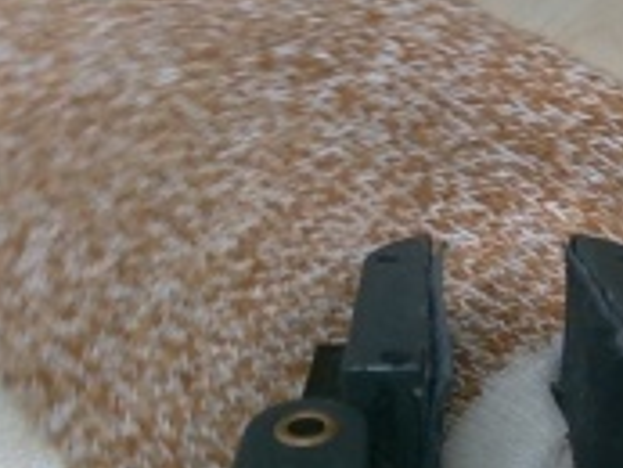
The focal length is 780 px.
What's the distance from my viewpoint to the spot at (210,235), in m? Around 0.122 meters.
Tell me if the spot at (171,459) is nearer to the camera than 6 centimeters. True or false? False.
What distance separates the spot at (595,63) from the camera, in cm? It's about 16.2 centimeters away.
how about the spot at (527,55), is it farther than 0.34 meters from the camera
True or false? False.
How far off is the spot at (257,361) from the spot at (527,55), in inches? They're about 3.2 inches apart.
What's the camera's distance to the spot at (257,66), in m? Roughly 0.142 meters.
